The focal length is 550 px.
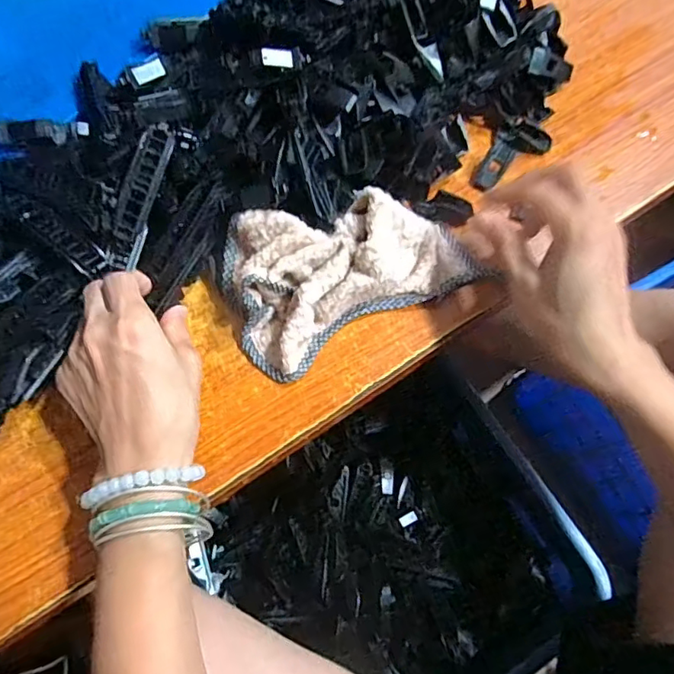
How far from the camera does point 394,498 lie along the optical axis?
0.641 meters

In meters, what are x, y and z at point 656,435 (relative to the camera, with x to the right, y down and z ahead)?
(0.172, 0.053, 0.304)

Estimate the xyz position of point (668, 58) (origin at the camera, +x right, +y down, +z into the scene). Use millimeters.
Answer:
(267, -225, 454)

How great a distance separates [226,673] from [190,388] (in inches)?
9.83

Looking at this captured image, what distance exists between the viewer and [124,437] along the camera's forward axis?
28.6cm

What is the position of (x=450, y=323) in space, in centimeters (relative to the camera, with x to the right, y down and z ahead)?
(7.5, -0.9, 37.4)

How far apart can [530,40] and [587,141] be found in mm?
94

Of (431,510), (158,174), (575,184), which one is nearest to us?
(575,184)

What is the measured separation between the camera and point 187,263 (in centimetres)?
36.2

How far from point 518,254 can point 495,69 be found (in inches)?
7.16

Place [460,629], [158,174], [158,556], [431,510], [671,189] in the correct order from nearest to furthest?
[158,556] → [158,174] → [671,189] → [460,629] → [431,510]

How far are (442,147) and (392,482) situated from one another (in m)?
0.394

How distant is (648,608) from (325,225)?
38.6cm

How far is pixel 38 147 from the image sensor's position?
0.354m

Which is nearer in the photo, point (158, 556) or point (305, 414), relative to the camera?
point (158, 556)

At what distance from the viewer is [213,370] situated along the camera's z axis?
36.0cm

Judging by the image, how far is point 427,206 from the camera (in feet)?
1.309

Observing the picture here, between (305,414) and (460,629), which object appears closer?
(305,414)

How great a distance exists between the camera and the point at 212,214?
1.192 ft

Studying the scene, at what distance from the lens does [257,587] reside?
618mm

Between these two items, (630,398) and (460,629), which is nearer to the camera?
(630,398)

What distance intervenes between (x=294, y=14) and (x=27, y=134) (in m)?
0.194

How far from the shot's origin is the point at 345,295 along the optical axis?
0.355 m
